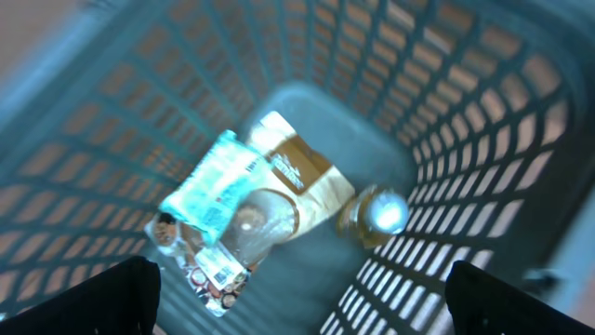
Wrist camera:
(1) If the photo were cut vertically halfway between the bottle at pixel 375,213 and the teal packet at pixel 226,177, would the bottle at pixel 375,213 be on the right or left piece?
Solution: Right.
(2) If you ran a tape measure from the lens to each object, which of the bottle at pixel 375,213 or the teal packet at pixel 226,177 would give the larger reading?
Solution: The teal packet.
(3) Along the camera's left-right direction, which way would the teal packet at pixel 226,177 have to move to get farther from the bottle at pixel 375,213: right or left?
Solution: Left.
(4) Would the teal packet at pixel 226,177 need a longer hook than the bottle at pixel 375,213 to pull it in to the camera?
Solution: Yes.
